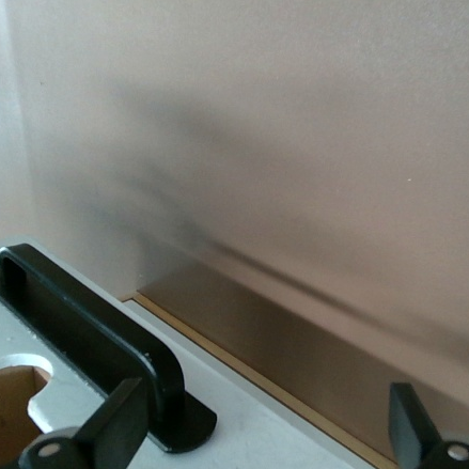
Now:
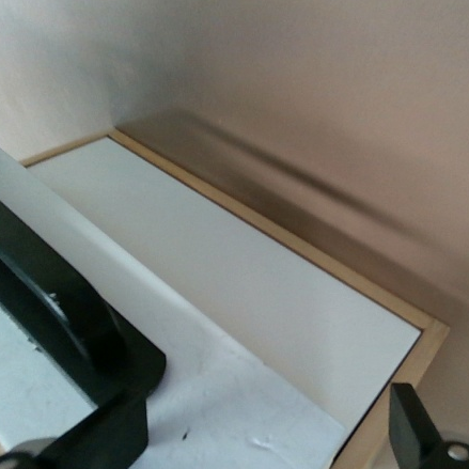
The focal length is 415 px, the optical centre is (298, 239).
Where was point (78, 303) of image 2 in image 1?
moved
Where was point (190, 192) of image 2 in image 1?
[202, 352]
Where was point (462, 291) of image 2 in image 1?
hidden
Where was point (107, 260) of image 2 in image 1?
hidden
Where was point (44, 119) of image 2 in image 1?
hidden
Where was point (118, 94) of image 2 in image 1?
[148, 268]
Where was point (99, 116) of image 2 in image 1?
[125, 281]
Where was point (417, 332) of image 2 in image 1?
out of view
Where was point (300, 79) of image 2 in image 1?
[299, 284]
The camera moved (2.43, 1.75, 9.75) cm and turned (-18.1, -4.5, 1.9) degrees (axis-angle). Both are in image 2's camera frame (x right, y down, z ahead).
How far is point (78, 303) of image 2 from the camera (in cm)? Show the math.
Same point in image 1: it moved, so can't triangulate
Estimated depth ≈ 14.6 cm
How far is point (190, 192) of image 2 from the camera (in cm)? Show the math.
Same point in image 1: (202, 352)
Lens distortion: small
Corrected for the turn = (202, 352) rotated by (18.1, 4.5, -1.9) degrees = (240, 220)
Shift in x = 240 - 190 = 50 px
Pixels from centre = 240 - 298 = -58 px
Depth = (focal length × move right - pixels from centre × move ahead) / shift = (415 × 2.43 - (-58) × 9.75) / 50 = (1008.45 - (-565.5)) / 50 = 1573.95 / 50 = 31.5 cm
